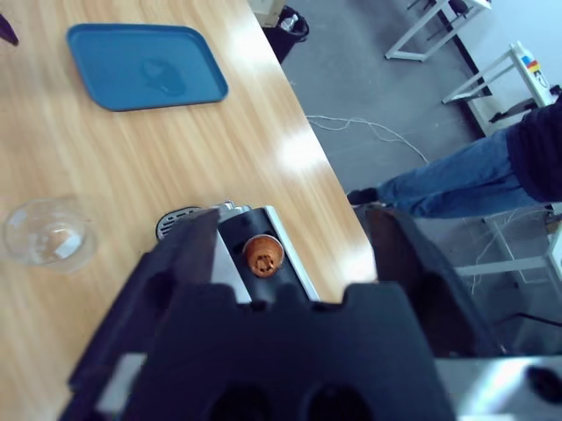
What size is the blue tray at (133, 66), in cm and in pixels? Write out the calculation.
Actual span ≈ 23.2 cm
Opposite edges: (77, 67), (218, 67)
Span in pixels = 218 − 77 = 141 px
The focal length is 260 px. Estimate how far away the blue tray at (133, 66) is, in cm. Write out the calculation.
Distance from the camera = focal length × actual span ÷ span in pixels = 260 × 23.2 ÷ 141 = 42.8 cm
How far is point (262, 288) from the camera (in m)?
0.214
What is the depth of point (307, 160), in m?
0.573
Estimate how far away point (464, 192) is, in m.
1.238
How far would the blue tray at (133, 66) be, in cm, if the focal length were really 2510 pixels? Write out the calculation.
Distance from the camera = focal length × actual span ÷ span in pixels = 2510 × 23.2 ÷ 141 = 413.0 cm
